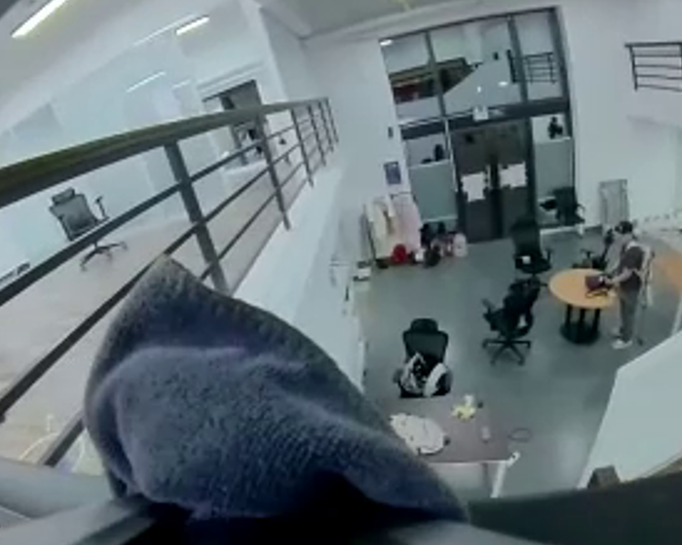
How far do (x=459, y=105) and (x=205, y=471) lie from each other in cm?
875.7

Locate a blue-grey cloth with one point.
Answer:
[230, 406]

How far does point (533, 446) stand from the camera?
3966 mm

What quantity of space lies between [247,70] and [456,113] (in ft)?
14.008

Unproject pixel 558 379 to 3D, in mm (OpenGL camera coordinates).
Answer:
(2910, -1322, -4814)

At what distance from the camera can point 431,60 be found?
7.422 meters

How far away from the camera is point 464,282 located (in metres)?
7.461

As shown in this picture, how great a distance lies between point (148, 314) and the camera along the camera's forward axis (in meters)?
0.094

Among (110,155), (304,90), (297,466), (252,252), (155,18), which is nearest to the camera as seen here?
(297,466)

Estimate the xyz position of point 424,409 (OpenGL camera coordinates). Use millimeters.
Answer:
(935, -1437, -4001)

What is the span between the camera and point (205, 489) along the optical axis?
84mm

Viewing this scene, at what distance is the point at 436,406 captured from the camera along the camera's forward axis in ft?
13.028

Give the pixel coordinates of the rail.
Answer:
[51,185]

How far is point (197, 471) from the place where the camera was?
0.276 ft

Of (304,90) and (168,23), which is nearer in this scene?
(168,23)

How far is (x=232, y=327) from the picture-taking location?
9.9 cm

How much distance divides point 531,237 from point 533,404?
3.212 metres

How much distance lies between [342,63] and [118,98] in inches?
175.76

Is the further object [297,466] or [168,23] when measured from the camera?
[168,23]
